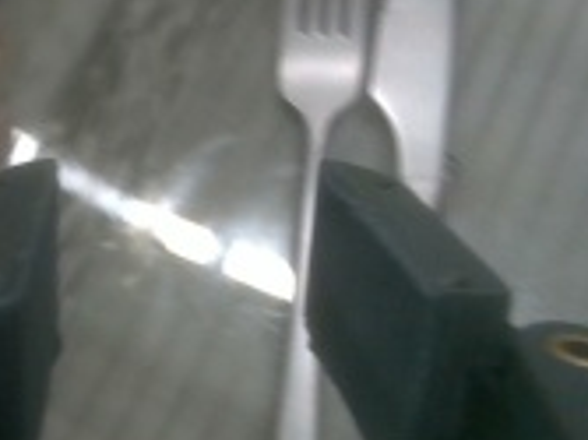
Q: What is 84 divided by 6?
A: 14
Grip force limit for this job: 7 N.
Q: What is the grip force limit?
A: 7 N
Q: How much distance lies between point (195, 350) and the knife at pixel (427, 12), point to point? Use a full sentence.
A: The Euclidean distance from point (195, 350) to the knife at pixel (427, 12) measures 0.120 m.
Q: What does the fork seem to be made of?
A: Silvery metal
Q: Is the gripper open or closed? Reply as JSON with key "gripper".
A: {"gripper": "open"}
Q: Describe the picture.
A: A blurry close-up shows a fork and a knife side by side on a grey surface, with bright glare to the left and dark gripper fingers in front.
